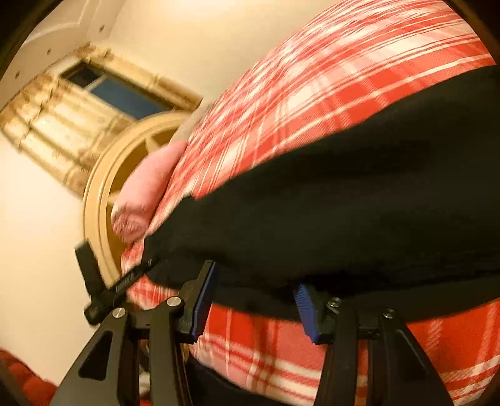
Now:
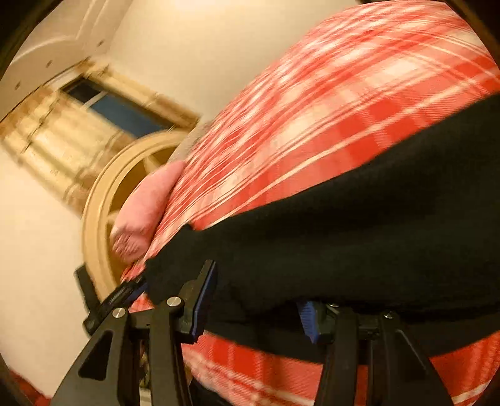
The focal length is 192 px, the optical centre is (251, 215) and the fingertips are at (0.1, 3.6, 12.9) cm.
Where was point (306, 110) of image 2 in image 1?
[309, 83]
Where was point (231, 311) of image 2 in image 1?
[228, 280]
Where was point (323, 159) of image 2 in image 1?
[327, 122]
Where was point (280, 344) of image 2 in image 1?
[278, 312]
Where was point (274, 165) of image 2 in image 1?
[278, 132]
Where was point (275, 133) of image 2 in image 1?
[279, 105]
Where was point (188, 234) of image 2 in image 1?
[190, 205]
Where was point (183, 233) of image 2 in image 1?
[185, 204]
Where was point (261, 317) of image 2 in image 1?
[259, 287]
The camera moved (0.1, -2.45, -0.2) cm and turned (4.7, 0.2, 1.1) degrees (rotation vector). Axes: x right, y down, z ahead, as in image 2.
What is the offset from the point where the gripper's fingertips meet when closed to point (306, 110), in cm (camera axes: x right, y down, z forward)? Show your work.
Match in image 1: (309, 83)
Lens distortion: too large to triangulate
Estimated depth ≈ 24.2 cm
Right of the camera ≈ 7.9 cm
Down from the camera ≈ -15.2 cm
From the fingertips = (right, down, depth) − fingertips = (7.9, -15.2, 24.2) − (0.1, 3.6, 12.9) = (7.8, -18.8, 11.3) cm
Would the fingertips close on that exact spot? no
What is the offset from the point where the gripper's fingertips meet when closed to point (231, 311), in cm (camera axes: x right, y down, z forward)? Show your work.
Match in image 1: (228, 280)
Lens distortion: too large to triangulate
Estimated depth ≈ 16.2 cm
Right of the camera ≈ -1.9 cm
Down from the camera ≈ 9.0 cm
From the fingertips = (right, down, depth) − fingertips = (-1.9, 9.0, 16.2) − (0.1, 3.6, 12.9) = (-2.0, 5.4, 3.3) cm
Would the fingertips close on that exact spot? no
